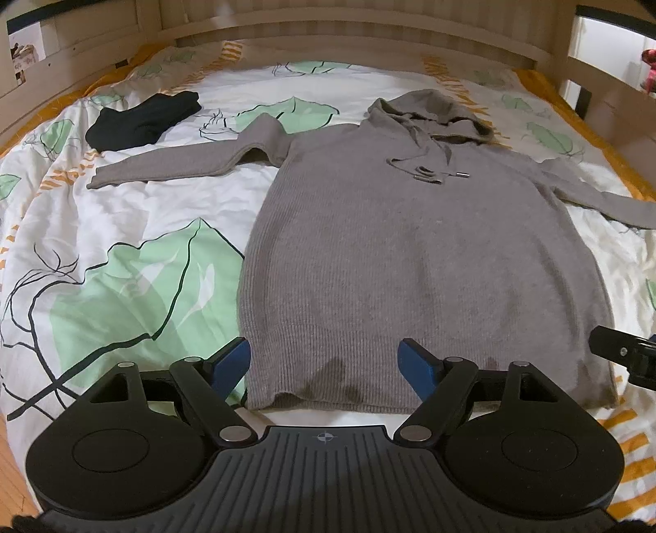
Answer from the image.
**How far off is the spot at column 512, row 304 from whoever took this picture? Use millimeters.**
From where the picture was taken, the spot at column 512, row 304 is about 246 millimeters away.

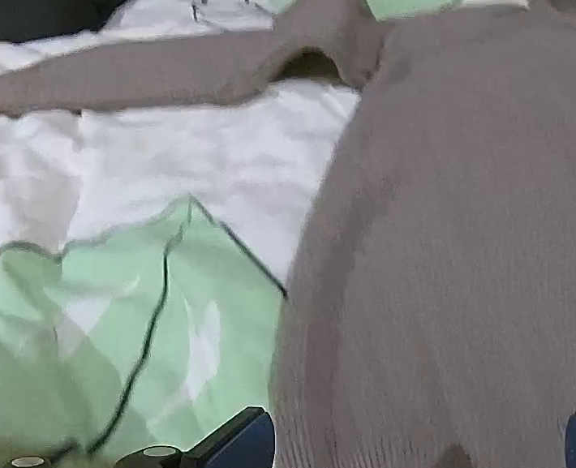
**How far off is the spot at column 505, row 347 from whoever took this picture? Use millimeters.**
From where the picture was taken, the spot at column 505, row 347 is about 227 millimeters away.

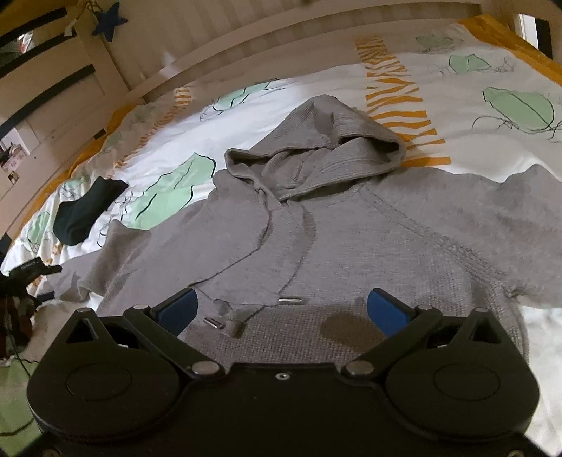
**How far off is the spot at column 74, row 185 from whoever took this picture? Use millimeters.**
From where the picture was taken, the spot at column 74, row 185 is about 720 millimeters away.

